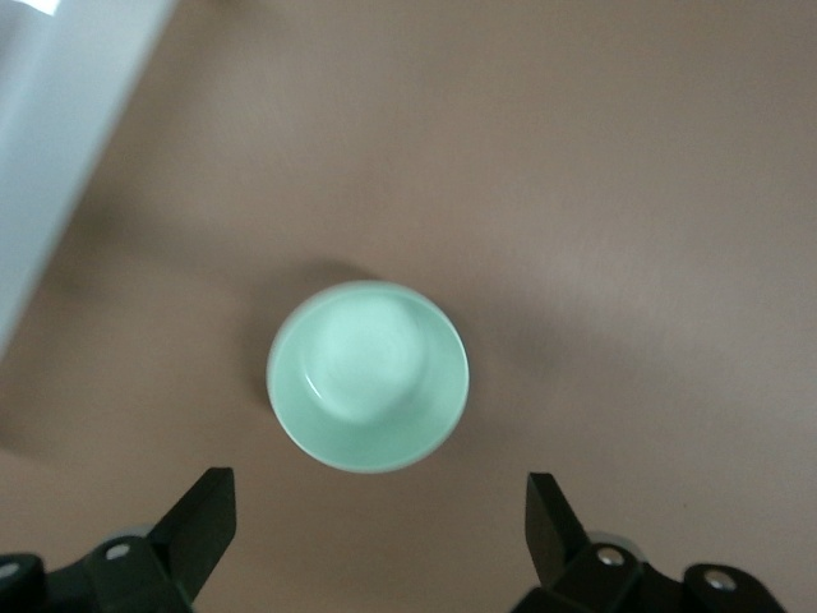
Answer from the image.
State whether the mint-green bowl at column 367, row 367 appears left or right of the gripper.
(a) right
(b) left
b
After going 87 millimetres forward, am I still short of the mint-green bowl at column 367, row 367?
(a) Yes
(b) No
a
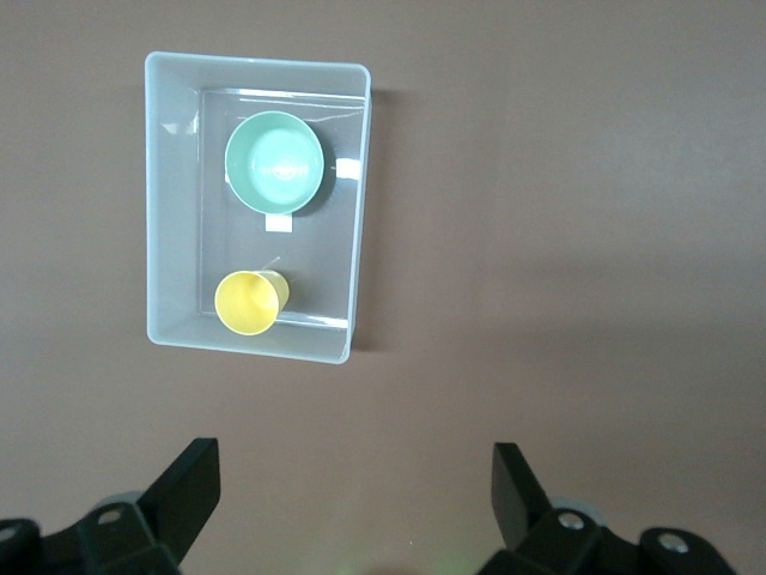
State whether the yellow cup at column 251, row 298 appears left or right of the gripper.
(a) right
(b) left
b
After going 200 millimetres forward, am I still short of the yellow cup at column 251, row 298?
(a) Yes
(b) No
a
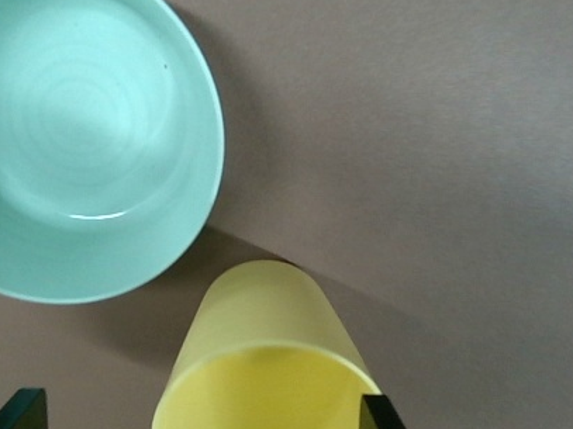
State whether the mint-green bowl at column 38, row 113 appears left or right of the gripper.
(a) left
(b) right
a
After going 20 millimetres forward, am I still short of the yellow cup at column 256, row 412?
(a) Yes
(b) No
a
